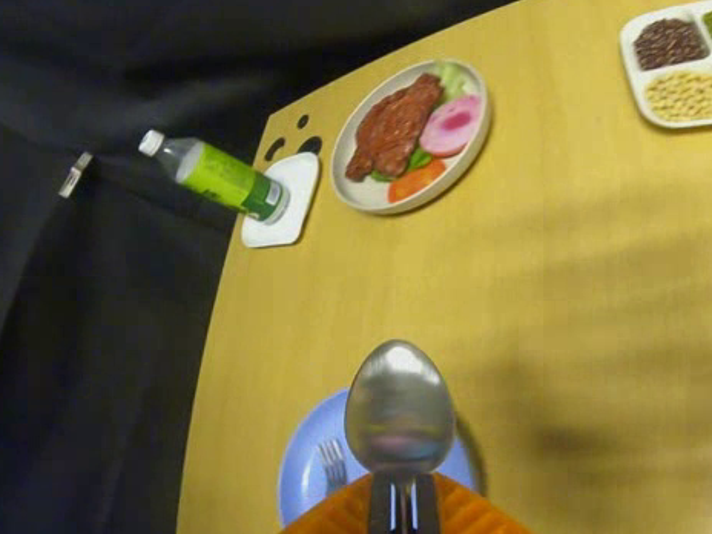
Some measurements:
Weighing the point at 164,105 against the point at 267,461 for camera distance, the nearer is the point at 267,461.
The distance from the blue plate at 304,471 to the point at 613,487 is 10.7 inches.
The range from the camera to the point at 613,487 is 9.9 inches.
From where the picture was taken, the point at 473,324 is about 15.0 inches away.
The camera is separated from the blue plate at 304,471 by 16.5 inches.
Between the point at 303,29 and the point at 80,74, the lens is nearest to the point at 303,29.
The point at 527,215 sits 15.2 inches from the camera.
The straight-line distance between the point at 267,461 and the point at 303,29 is 25.2 inches.
